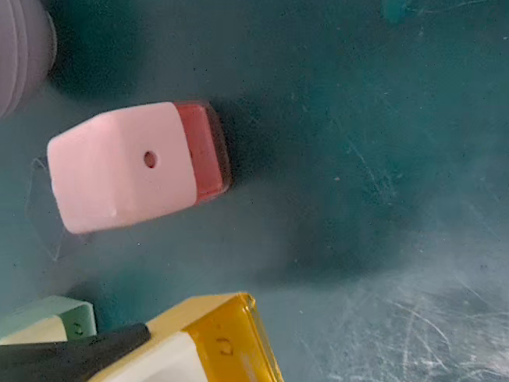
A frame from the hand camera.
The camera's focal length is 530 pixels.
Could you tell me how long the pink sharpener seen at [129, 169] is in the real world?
0.096 m
